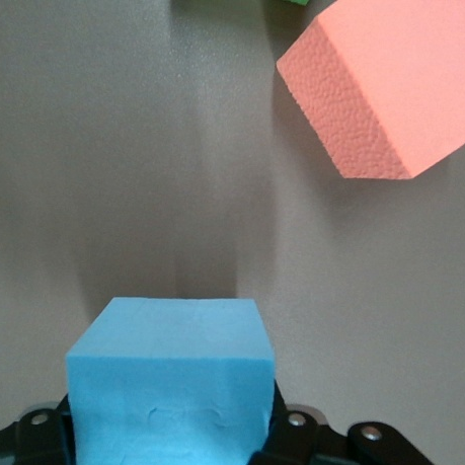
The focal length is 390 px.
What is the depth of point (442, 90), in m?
0.121
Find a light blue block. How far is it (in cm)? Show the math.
Location: (172, 375)
Opposite edges: (69, 392), (273, 392)
Size in pixels = 273 - 69 = 204 px
True size ≈ 5.7 cm
Distance = focal length × true size / size in pixels = 390 × 5.7 / 204 = 10.9 cm
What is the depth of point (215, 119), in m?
0.178
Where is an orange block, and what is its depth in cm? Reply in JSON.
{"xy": [395, 81], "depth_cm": 12.1}
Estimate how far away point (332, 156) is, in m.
0.180
